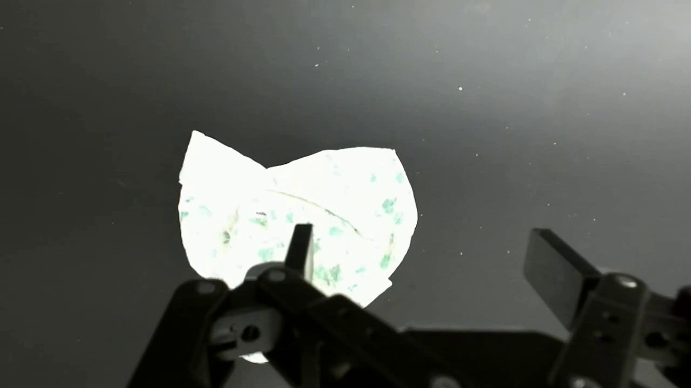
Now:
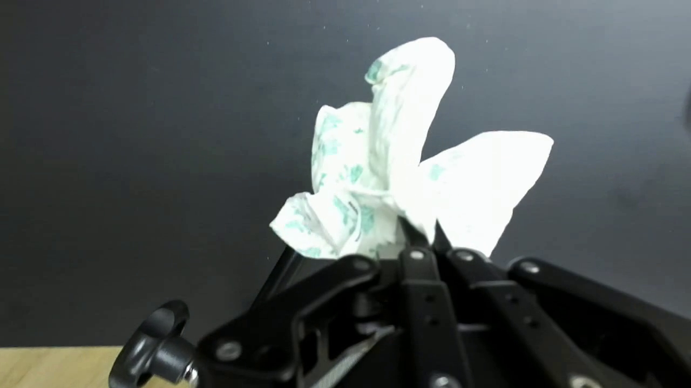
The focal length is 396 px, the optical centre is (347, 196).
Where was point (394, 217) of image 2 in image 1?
moved
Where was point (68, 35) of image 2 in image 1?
[12, 126]
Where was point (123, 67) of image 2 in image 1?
[81, 173]
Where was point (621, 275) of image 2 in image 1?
out of view
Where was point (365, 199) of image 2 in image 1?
moved
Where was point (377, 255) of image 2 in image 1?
moved
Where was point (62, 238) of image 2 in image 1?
out of view
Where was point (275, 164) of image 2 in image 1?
hidden
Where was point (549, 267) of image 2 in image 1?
on the gripper
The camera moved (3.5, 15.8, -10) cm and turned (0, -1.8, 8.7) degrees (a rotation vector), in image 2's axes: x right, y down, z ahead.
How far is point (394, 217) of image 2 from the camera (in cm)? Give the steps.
In image 1: it moved, so can't triangulate
Depth by eye: about 16.3 cm
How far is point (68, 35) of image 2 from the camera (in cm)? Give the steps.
In image 1: (12, 126)
Lens distortion: small
With the camera's turn undone = (12, 126) rotated by (0, 1.8, -8.7) degrees = (26, 177)
Parallax in y = 177 - 35 = 142 px
Pixels from centre = 177 - 196 = -19 px
Depth = (focal length * move down - pixels from centre * move ahead) / parallax = (396 * 15.8 - (-19) * (-10)) / 142 = (6256.8 - 190) / 142 = 6066.8 / 142 = 42.7 cm
